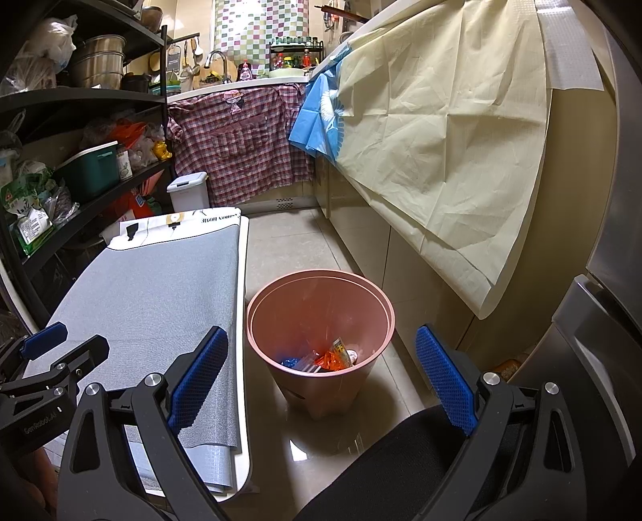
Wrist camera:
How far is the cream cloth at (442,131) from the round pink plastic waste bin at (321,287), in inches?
14.7 inches.

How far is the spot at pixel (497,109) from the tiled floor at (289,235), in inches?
44.4 inches.

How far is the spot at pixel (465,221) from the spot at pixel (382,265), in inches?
15.5 inches.

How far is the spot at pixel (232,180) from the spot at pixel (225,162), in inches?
4.6 inches.

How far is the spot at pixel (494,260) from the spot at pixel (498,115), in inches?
5.5 inches.

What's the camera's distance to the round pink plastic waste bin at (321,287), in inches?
20.2 inches.

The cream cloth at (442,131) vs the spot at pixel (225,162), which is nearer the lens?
The cream cloth at (442,131).

